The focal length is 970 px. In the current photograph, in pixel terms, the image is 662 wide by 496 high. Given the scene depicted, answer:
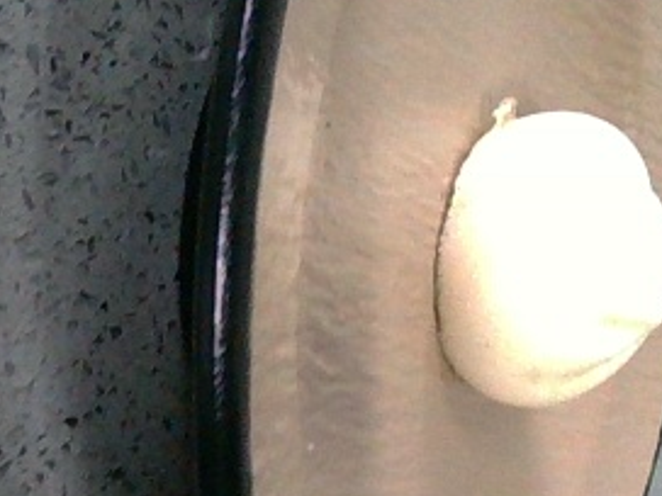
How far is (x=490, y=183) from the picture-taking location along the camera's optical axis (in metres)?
0.18

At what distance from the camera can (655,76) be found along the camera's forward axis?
248 mm

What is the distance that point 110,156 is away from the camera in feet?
0.46

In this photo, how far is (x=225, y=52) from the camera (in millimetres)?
85

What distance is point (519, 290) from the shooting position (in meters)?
0.17

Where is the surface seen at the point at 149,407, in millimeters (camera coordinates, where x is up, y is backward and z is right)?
(-25, -150, -29)

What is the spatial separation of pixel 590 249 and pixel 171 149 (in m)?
0.07

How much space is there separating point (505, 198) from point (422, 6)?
36 mm

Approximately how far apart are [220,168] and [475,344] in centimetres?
10.7

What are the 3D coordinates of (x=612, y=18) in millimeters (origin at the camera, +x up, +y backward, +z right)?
(51, -234, 63)

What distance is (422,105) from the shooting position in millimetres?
182

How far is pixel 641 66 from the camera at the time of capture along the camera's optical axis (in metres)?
0.24

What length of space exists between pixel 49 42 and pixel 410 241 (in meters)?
0.08

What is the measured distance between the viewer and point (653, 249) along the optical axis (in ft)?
0.59

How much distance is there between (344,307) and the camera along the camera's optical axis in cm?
16.4

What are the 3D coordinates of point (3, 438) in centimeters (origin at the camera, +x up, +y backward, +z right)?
(-2.5, -12.3, -4.3)
